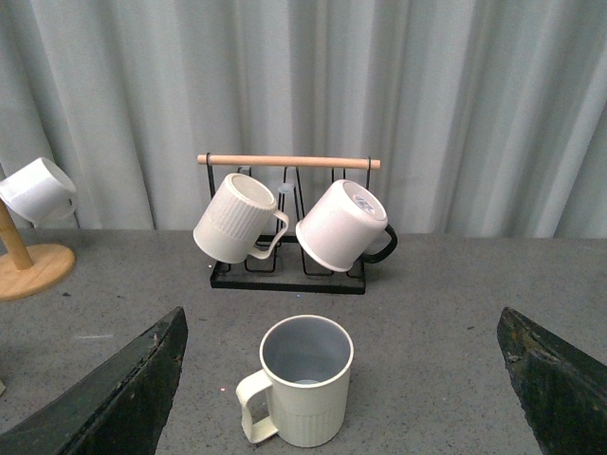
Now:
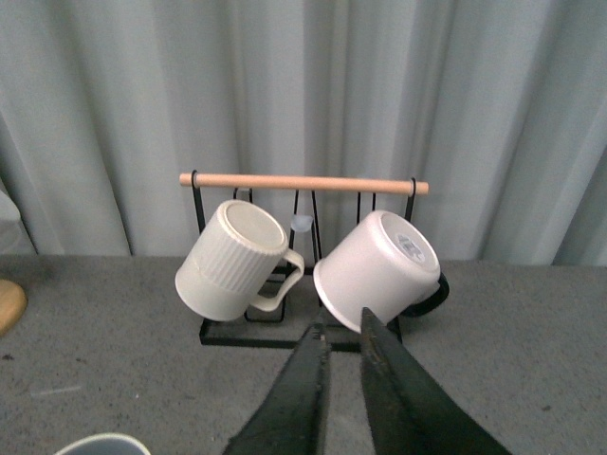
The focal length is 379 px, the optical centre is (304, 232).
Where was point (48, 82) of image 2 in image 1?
[100, 90]
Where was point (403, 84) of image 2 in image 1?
[367, 90]
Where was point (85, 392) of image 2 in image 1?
[126, 316]
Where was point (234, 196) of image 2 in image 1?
[238, 172]
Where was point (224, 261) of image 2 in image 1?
[229, 213]
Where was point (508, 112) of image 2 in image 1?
[449, 110]
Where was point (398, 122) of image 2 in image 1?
[365, 119]
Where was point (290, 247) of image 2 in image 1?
[279, 209]
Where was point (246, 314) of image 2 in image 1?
[246, 263]
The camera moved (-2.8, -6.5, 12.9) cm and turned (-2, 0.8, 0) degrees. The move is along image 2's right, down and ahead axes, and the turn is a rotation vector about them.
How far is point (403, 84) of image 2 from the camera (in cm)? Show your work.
In image 1: (367, 90)
Lens distortion: small
With the camera's turn undone = (367, 90) rotated by (2, -0.8, 0) degrees = (362, 75)
Disparity in x = 362 - 403 = -41 px
Pixels from centre = 362 - 304 = 58 px
Depth = (focal length * move right - pixels from centre * move ahead) / disparity = (379 * (-2.8) - 58 * 12.9) / (-41) = (-1061.2 - 748.2) / (-41) = -1809.4 / (-41) = 44.1 cm
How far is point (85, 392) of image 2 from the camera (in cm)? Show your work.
In image 1: (126, 316)
Lens distortion: small
With the camera's turn undone = (126, 316) rotated by (2, -0.8, 0) degrees = (121, 303)
Disparity in y = 303 - 392 = -89 px
Pixels from centre = 303 - 232 = 71 px
Depth = (focal length * move down - pixels from centre * move ahead) / disparity = (379 * (-6.5) - 71 * 12.9) / (-89) = (-2463.5 - 915.9) / (-89) = -3379.4 / (-89) = 38.0 cm
